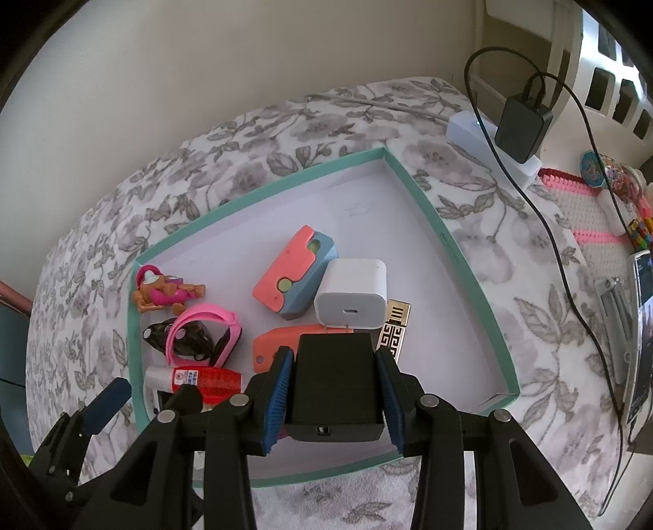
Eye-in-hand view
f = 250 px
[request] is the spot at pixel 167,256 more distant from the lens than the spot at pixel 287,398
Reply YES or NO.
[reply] YES
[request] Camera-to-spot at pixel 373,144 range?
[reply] The spot at pixel 373,144 is at a depth of 9.3 inches.
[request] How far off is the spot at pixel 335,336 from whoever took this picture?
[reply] From the viewpoint of this photo, the spot at pixel 335,336 is 4.6 inches away.
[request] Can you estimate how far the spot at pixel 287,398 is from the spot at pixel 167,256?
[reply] The distance separating the spot at pixel 167,256 and the spot at pixel 287,398 is roughly 8.7 inches.
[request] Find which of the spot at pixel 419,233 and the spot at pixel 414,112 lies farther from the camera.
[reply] Of the spot at pixel 419,233 and the spot at pixel 414,112, the more distant from the viewpoint is the spot at pixel 414,112.
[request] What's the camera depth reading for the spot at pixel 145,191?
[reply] In this image, the depth of the spot at pixel 145,191 is roughly 12.5 inches.
